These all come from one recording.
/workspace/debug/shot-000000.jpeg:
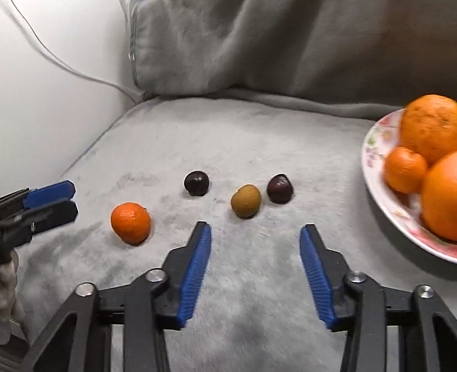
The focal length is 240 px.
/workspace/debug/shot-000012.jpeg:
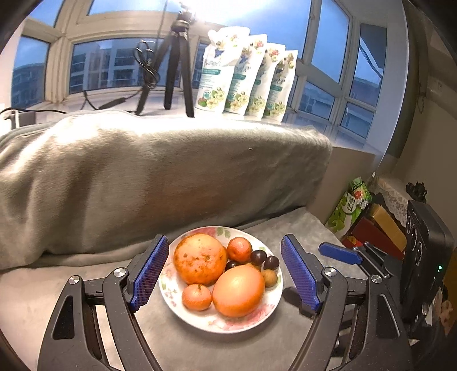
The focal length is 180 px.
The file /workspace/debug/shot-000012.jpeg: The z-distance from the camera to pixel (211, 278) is 0.206 m.
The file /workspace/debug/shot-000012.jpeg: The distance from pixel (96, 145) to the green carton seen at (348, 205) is 0.827 m.
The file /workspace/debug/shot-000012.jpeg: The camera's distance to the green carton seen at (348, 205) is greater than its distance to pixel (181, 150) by 0.421 m.
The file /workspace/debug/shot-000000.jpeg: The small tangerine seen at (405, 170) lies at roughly 0.139 m from the camera.
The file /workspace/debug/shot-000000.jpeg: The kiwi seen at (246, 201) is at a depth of 0.199 m.
